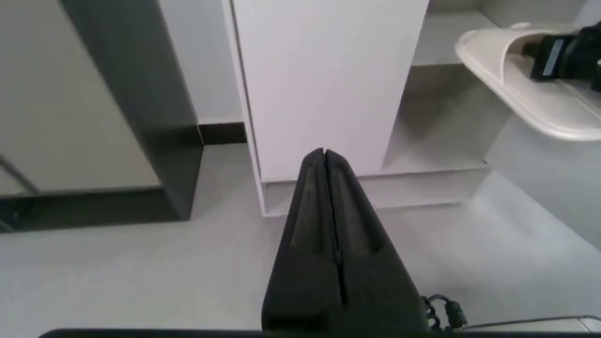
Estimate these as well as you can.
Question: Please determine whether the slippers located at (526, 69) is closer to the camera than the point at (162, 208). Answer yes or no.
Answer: Yes

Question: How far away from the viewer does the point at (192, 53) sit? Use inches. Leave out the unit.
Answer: 26.3

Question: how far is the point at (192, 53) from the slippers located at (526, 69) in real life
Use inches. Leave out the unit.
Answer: 24.0

